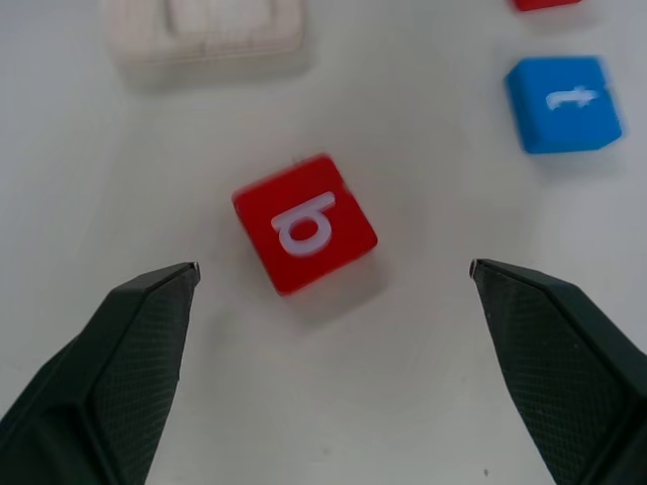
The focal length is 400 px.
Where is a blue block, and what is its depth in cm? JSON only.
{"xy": [560, 96], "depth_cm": 14.0}
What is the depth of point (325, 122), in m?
0.14
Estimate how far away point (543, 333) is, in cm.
7.4
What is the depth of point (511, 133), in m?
0.15
